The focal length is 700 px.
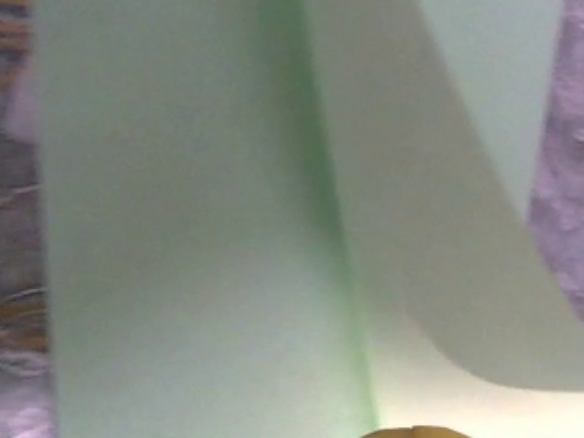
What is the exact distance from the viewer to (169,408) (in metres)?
0.119

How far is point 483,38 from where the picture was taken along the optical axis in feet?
0.434

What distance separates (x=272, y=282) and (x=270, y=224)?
0.010 metres

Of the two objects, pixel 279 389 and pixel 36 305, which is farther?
pixel 279 389

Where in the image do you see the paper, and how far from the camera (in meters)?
[194, 187], 0.109 meters

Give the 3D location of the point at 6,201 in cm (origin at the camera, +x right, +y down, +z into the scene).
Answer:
(-3.7, -0.2, 9.6)

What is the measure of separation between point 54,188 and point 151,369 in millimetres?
33

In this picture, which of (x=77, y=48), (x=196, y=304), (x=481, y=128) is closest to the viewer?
(x=77, y=48)

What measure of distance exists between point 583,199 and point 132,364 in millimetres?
113

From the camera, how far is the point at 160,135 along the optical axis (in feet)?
0.343

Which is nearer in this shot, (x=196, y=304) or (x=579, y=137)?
(x=196, y=304)

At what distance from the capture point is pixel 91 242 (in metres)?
0.104

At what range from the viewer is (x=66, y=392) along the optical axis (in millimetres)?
108

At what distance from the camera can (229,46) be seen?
10.6cm

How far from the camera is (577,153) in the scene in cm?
15.8

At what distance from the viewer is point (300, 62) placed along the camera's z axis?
111mm

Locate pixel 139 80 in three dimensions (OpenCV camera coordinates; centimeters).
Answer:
(-2.1, -1.9, 10.1)

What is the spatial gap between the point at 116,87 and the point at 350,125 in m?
0.032
